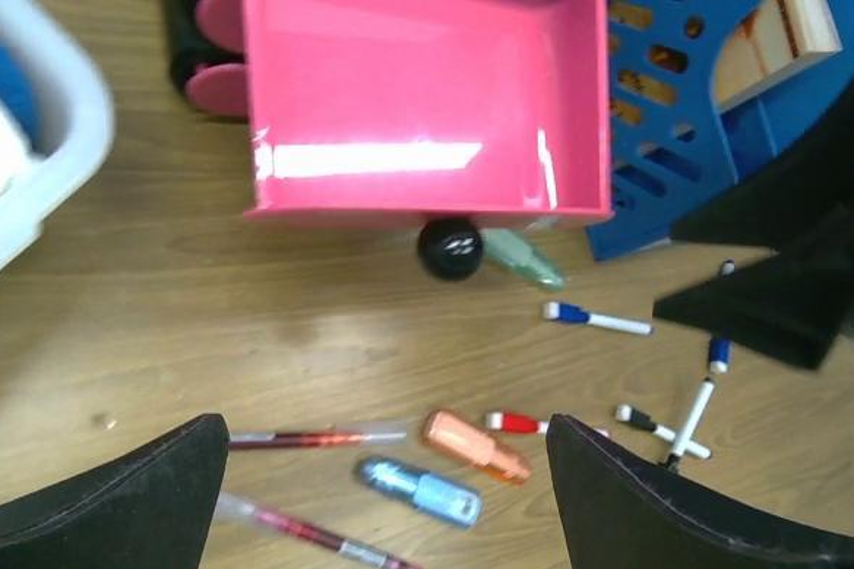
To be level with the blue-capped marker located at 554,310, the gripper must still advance 222mm.
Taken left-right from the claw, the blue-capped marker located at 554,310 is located 115mm to the right.
